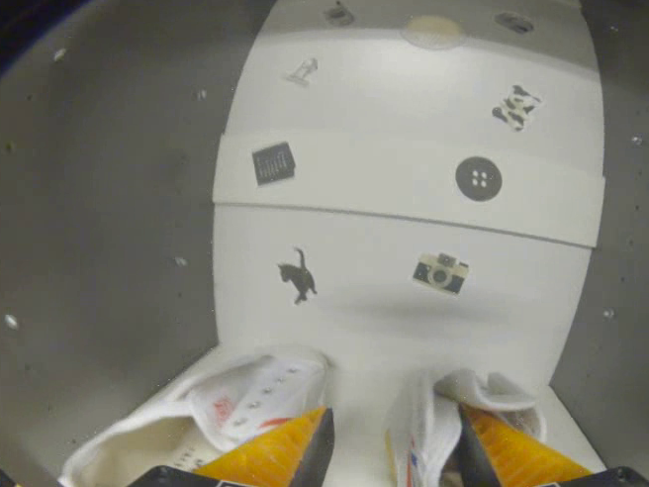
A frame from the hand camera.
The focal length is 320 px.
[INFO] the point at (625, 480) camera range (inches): 1.3
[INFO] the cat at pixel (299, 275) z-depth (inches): 10.9
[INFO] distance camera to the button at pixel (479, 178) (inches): 9.1
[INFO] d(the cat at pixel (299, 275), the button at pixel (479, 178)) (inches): 6.9
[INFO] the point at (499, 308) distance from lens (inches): 9.2
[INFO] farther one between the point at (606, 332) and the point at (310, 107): point at (310, 107)
